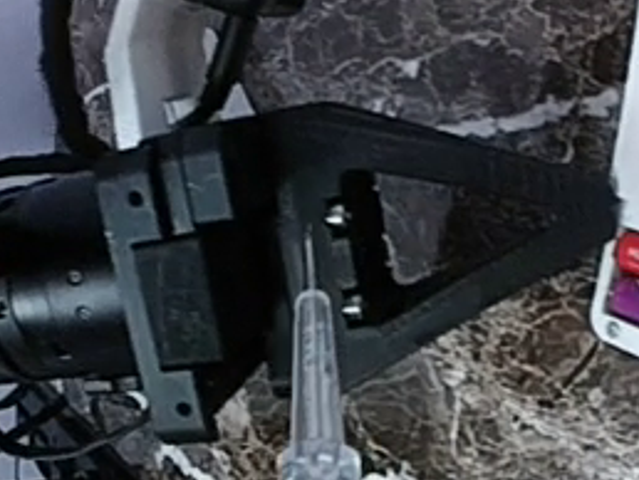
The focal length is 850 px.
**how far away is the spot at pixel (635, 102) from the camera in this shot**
about 0.182 m

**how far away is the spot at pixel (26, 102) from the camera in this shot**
about 0.592 m

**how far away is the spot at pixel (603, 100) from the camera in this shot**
about 0.210 m

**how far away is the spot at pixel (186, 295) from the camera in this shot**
about 0.168 m

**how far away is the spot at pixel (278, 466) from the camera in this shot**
about 0.328 m

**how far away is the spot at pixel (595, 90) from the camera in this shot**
about 0.212 m

